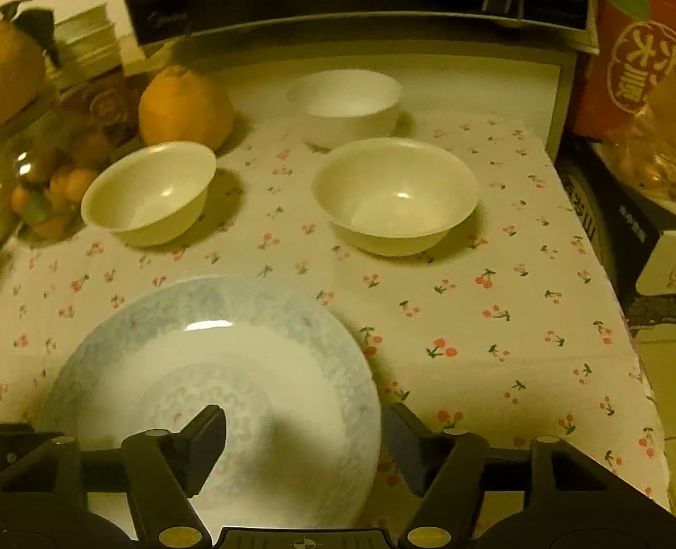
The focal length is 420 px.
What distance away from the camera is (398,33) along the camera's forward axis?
395mm

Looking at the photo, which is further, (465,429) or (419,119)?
(419,119)

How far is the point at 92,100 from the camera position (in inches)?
14.38

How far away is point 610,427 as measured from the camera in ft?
0.638

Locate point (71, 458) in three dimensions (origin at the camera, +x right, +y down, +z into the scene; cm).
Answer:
(-5.4, 3.7, 6.8)

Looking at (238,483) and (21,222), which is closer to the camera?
(238,483)

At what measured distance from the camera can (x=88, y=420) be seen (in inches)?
7.80

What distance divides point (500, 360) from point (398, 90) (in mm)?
270

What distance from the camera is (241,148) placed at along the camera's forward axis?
1.348 feet

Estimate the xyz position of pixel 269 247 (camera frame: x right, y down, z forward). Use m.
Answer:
(-0.050, -0.020, 0.308)

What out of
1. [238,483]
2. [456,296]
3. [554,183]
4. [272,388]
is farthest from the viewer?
[554,183]

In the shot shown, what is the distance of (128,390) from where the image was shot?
0.218 meters

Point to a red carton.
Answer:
(646, 44)

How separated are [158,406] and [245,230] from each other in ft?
0.511

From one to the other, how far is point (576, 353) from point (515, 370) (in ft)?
0.147

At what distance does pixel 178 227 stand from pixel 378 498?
23.4 centimetres

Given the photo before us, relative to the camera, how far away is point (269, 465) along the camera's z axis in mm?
194

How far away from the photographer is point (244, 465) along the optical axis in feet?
0.637
